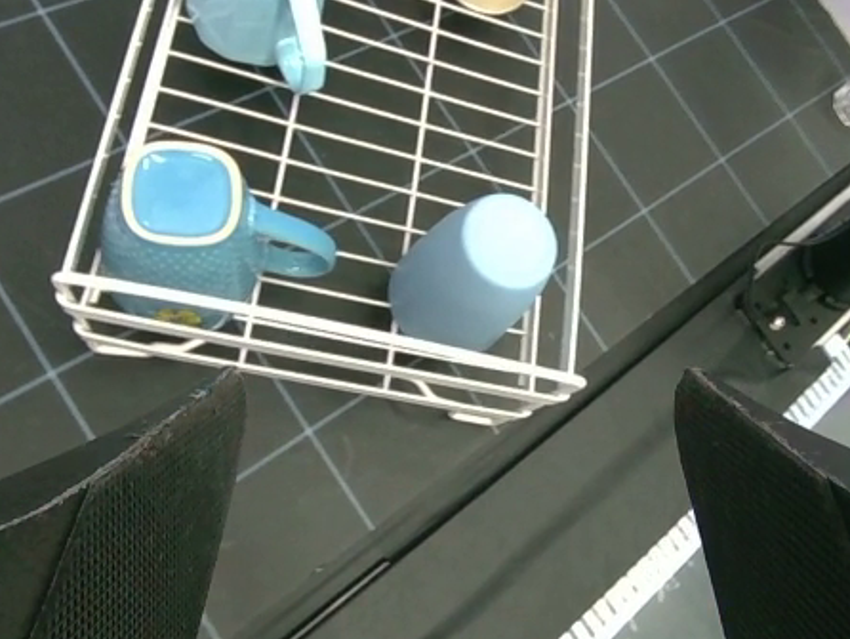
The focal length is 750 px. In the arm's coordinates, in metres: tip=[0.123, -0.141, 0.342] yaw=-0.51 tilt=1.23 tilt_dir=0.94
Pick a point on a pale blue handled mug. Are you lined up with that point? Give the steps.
Pale blue handled mug: at (183, 227)
Going straight down, the gripper lands at: (287, 493)
Error right in the image ≈ -0.066 m
Error up in the image ≈ 0.100 m
Image right, in the arm's axes = (cos(yaw), sin(yaw)) = (cos(-0.51), sin(-0.51)) = (0.873, -0.488)
Image up, in the arm's axes = (-sin(yaw), cos(yaw)) = (0.488, 0.873)
Move = error right × image right + error up × image up = -0.066 × (0.873, -0.488) + 0.100 × (0.488, 0.873) = (-0.009, 0.120) m
Goal = tip + move = (0.123, -0.141) + (-0.009, 0.120) = (0.114, -0.021) m
Length of the move = √((-0.009)² + 0.120²) = 0.120 m
Lined up (within 0.02 m)? 0.120 ≥ 0.02, so no
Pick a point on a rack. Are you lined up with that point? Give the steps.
Rack: at (443, 109)
Going straight down, the gripper lands at: (287, 493)
Error right in the image ≈ 0.094 m
Error up in the image ≈ 0.282 m
Image right, in the arm's axes = (cos(yaw), sin(yaw)) = (cos(-0.51), sin(-0.51)) = (0.873, -0.488)
Image up, in the arm's axes = (-sin(yaw), cos(yaw)) = (0.488, 0.873)
Move = error right × image right + error up × image up = 0.094 × (0.873, -0.488) + 0.282 × (0.488, 0.873) = (0.220, 0.200) m
Goal = tip + move = (0.123, -0.141) + (0.220, 0.200) = (0.343, 0.059) m
Length of the move = √(0.220² + 0.200²) = 0.297 m
Lined up (within 0.02 m)? 0.297 ≥ 0.02, so no
